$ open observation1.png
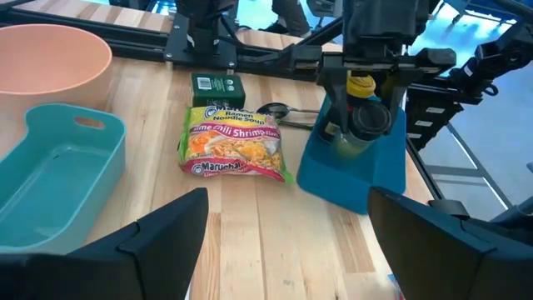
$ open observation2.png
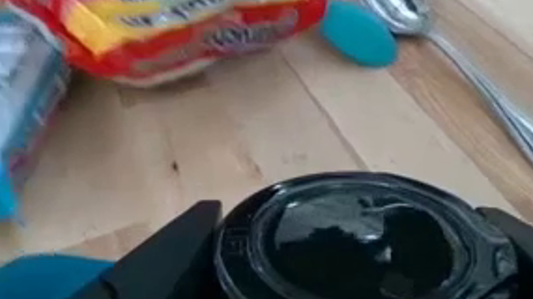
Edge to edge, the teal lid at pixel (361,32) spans 45 millimetres.
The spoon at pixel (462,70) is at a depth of 321 millimetres.
